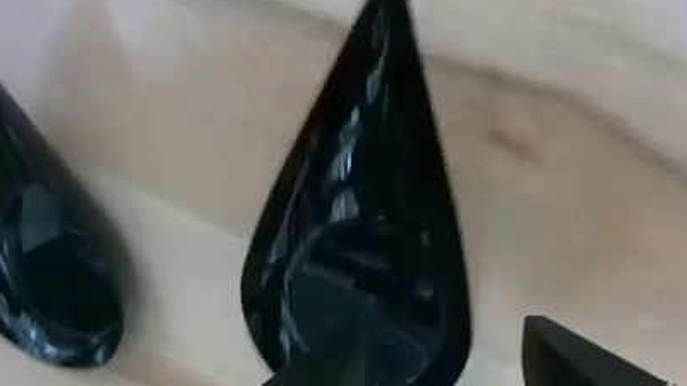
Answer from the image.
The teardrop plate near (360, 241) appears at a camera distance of 10.5 centimetres.
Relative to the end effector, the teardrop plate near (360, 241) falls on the left.
